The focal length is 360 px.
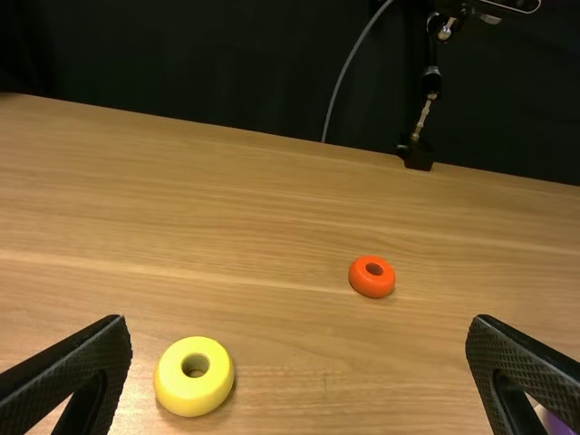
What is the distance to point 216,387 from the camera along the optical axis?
0.210 metres

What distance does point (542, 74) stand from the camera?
0.658 metres

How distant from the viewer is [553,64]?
2.127 ft

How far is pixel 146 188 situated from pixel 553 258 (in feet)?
1.653

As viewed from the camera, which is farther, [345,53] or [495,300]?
[345,53]

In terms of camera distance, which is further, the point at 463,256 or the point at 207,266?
the point at 463,256

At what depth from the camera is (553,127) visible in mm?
708

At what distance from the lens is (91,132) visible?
0.489 m

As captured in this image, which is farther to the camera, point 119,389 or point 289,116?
point 289,116

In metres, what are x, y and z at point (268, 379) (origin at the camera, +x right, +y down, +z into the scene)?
(-0.017, 0.112, 0.241)

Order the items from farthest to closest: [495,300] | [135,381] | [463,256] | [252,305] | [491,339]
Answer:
[463,256] > [495,300] > [252,305] > [135,381] > [491,339]

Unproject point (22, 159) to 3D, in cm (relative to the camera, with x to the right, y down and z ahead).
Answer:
(-31.2, -6.5, 40.5)

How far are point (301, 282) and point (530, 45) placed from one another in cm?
63.9

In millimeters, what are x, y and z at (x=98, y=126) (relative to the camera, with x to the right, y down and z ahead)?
(-282, -129, 509)

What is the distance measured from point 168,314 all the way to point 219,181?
0.694 feet

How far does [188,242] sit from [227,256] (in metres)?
0.042

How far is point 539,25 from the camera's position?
0.617 meters

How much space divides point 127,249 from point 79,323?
83mm

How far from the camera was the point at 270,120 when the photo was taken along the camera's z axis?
679mm

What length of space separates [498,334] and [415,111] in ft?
2.218

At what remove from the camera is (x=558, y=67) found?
651 millimetres

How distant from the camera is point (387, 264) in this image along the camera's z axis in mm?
339

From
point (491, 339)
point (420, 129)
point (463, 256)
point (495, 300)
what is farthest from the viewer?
point (420, 129)
